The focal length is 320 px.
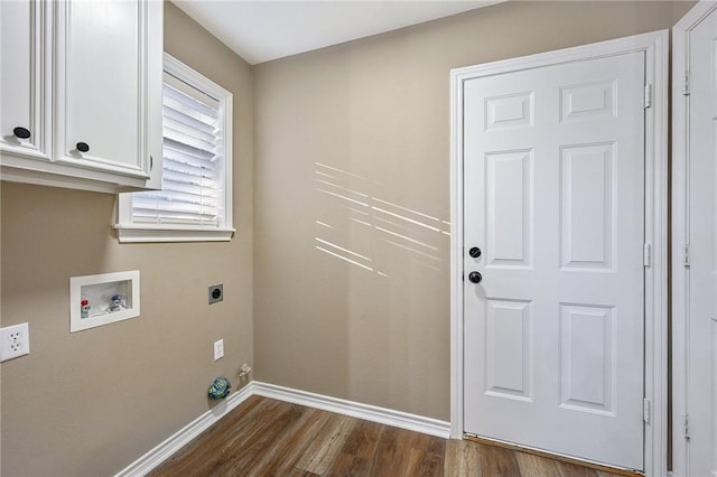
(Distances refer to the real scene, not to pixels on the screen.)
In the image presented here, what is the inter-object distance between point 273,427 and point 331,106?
6.83 ft

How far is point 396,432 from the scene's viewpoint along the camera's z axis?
1898 millimetres

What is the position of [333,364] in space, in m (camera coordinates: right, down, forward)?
(-0.17, 0.85, 2.14)

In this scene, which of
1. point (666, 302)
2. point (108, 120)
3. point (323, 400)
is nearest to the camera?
point (108, 120)

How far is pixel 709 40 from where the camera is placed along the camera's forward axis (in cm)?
128

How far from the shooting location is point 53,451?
1.26m

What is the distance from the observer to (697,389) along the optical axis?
1350 millimetres

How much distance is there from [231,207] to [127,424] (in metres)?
1.31

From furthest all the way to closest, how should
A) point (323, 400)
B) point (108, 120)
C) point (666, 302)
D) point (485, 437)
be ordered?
1. point (323, 400)
2. point (485, 437)
3. point (666, 302)
4. point (108, 120)

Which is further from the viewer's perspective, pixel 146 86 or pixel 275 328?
pixel 275 328

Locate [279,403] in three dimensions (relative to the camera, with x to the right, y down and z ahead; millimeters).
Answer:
(-556, 1163, 2234)

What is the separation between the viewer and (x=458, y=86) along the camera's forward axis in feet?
5.89

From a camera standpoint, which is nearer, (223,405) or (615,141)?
(615,141)

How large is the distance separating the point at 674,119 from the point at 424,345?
1.63 metres

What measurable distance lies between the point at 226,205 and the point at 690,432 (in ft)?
8.77

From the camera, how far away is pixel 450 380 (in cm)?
184

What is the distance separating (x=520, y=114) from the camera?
1.69 m

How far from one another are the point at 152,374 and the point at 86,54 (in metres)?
1.46

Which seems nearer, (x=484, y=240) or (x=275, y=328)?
(x=484, y=240)

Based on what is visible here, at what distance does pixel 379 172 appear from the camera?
6.55ft

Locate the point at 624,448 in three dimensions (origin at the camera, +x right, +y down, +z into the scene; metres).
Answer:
(1.30, 1.03, 1.55)

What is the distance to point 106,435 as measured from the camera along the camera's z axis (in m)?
1.44

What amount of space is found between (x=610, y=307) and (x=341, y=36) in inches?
85.4
